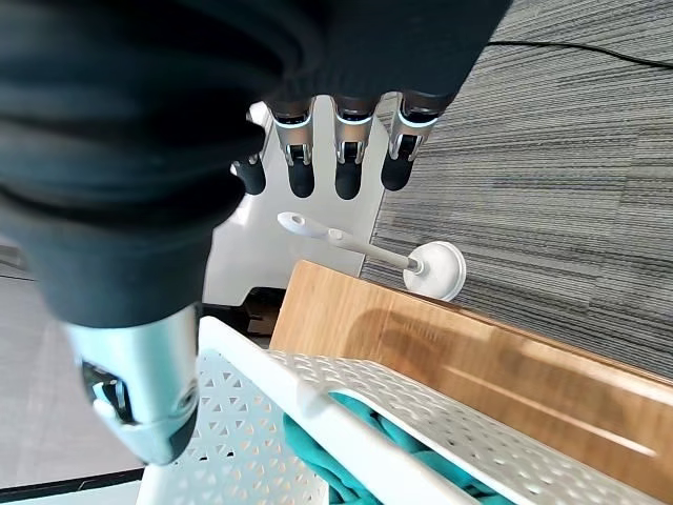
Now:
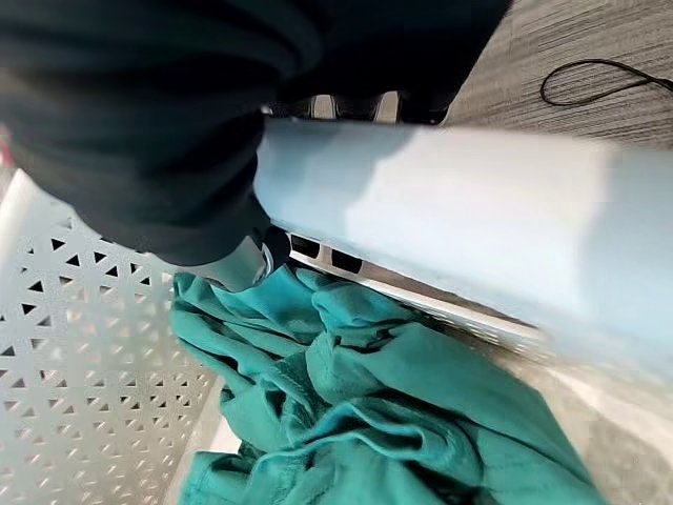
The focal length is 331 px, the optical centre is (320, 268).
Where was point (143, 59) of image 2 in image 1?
on the gripper
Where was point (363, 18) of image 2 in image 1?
moved
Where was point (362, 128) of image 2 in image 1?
moved
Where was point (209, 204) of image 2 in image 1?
on the gripper
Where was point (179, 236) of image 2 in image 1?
on the gripper
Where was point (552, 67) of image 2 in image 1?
out of view
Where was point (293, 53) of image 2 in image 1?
on the gripper
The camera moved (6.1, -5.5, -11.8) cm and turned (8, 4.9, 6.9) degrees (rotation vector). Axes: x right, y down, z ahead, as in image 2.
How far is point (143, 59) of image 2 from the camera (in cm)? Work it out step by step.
In image 1: it moves with the camera, so can't triangulate
Depth: about 4.1 cm
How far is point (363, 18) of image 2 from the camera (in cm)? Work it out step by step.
In image 1: it moved, so can't triangulate
Depth: about 6.2 cm
